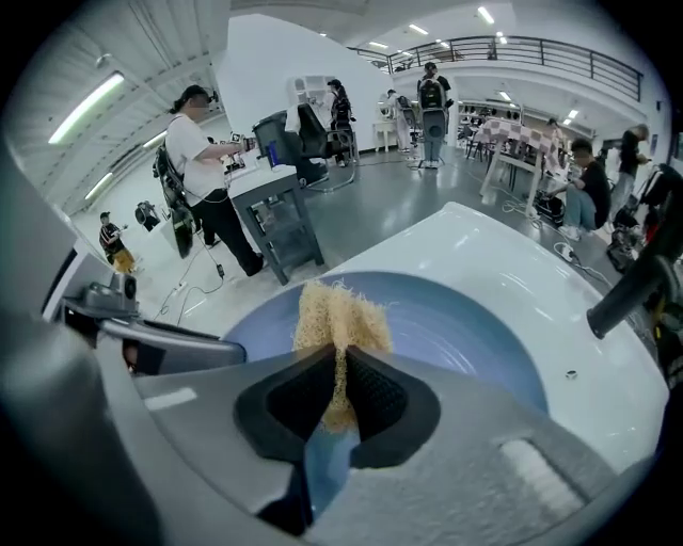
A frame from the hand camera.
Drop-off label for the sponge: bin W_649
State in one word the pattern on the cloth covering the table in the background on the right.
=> Checkered
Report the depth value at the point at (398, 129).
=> 2754 mm
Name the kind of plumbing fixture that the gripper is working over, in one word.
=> Sink
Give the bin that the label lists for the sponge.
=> Bin W_649
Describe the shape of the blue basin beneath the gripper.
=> The blue basin is round and looks like a shallow bowl.
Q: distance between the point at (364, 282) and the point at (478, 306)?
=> 95 mm
